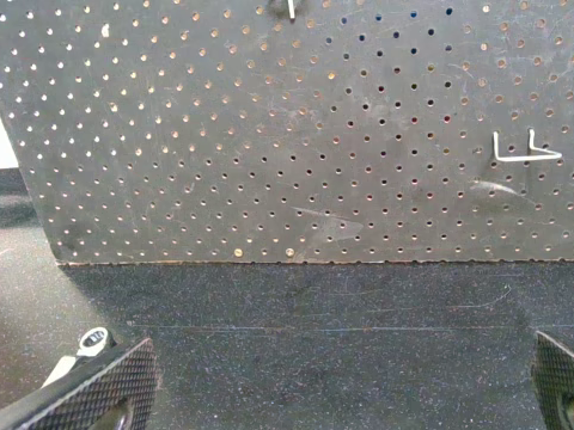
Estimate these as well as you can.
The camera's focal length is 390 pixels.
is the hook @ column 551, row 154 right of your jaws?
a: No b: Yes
b
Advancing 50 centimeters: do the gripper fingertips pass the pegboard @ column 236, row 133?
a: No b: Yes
b
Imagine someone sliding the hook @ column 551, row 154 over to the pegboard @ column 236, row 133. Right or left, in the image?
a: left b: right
a
